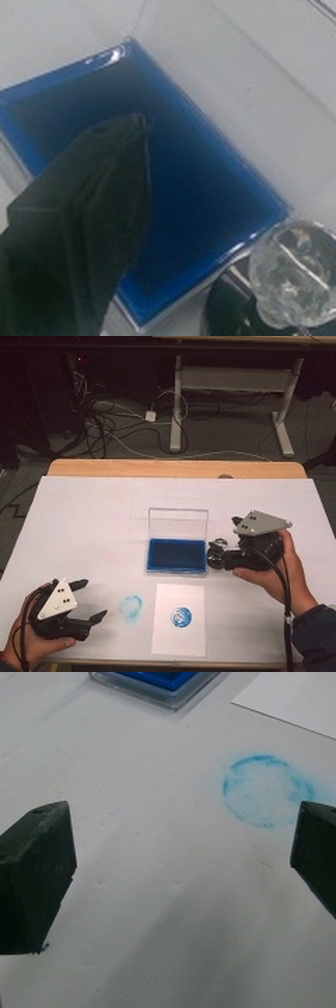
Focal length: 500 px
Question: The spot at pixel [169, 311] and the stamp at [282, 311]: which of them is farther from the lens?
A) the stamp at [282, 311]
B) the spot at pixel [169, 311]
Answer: B) the spot at pixel [169, 311]

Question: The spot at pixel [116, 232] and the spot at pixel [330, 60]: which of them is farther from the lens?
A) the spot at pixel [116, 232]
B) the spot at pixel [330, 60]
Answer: B) the spot at pixel [330, 60]

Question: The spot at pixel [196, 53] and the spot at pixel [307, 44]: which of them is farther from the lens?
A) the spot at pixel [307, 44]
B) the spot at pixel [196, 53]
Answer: B) the spot at pixel [196, 53]

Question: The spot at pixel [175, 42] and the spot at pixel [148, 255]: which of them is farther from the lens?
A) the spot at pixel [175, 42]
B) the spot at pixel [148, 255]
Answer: A) the spot at pixel [175, 42]

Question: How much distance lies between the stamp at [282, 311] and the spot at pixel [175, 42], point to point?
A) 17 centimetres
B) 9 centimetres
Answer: A) 17 centimetres

